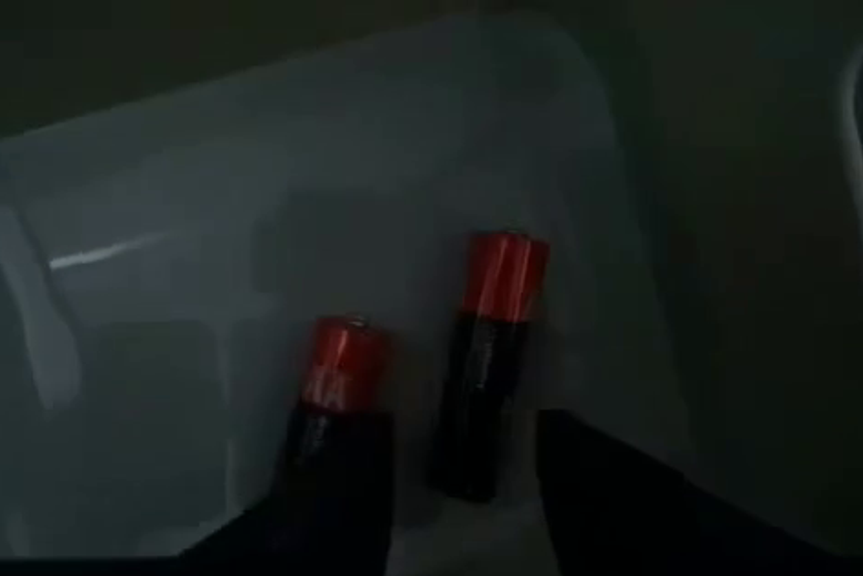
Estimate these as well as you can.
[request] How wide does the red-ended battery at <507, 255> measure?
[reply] 0.013 metres
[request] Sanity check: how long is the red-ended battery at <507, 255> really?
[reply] 0.049 metres
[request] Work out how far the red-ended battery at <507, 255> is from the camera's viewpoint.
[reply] 0.106 metres
